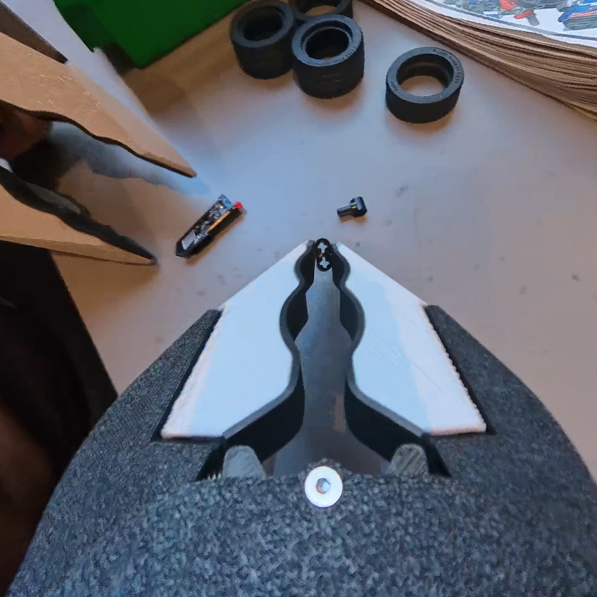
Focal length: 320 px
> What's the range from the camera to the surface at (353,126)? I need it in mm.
around 188 millimeters
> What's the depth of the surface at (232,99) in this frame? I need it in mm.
around 213 millimeters
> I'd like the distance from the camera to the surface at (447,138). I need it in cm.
around 17.2 centimeters
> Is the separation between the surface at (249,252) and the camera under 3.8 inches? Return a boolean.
false
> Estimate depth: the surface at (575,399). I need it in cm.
around 13.0 centimeters
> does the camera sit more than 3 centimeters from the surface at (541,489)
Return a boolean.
true
